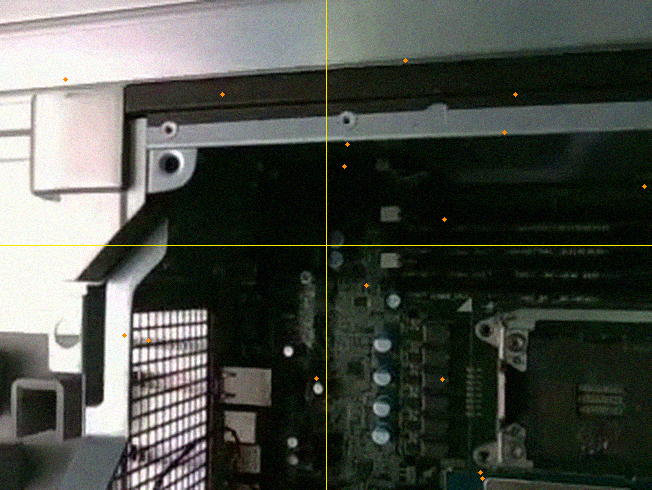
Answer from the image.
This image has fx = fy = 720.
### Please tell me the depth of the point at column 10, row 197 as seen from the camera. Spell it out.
thirty-seven centimetres

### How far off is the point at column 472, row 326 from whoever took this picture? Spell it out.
thirty centimetres

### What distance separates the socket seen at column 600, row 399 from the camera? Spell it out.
twenty-nine centimetres

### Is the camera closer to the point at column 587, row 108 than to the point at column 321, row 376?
yes

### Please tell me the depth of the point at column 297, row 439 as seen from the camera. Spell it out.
thirty centimetres

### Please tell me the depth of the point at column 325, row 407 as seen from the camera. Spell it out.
thirty-one centimetres

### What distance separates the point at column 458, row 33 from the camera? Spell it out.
thirty-two centimetres

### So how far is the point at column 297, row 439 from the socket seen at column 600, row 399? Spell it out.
twelve centimetres

